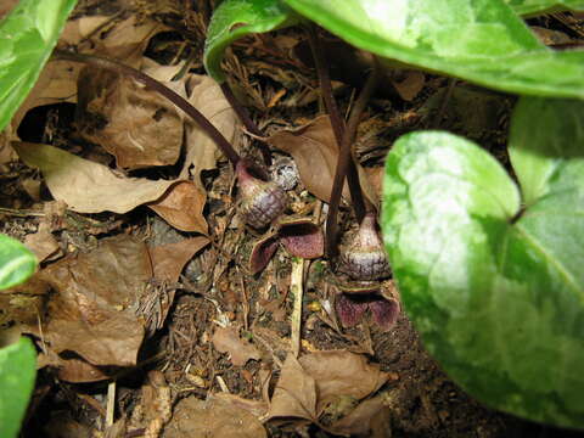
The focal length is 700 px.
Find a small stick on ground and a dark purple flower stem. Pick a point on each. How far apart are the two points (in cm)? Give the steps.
Small stick on ground: pixel (297, 302), depth ≈ 20.9 cm
Dark purple flower stem: pixel (335, 119), depth ≈ 19.1 cm
Difference across the image ≈ 5.3 cm
Depth difference = 20.9 − 19.1 = 1.8 cm
Straight-line distance = √(difference across the image² + depth difference²) = √(5.3² + 1.8²) = 5.6 cm
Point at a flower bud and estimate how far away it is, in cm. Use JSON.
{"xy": [258, 197], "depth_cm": 21.1}
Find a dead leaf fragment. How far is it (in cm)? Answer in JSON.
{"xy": [88, 181], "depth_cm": 22.7}
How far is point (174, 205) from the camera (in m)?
0.22
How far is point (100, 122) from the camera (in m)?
0.24
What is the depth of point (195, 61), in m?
0.25
